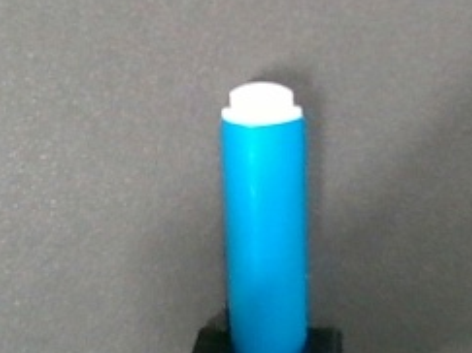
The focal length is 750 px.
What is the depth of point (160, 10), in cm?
14.3
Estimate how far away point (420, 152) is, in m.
0.148
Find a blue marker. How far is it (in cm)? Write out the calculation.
Position in the image: (265, 127)
Edges: (232, 332), (305, 330)
Size in the image = sqrt((305 - 232)**2 + (332 - 330)**2) = 73 px
Real size ~ 1.4 cm
Distance = focal length * real size / size in the image = 750 * 1.4 / 73 = 14.4 cm
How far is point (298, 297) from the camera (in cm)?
14.4
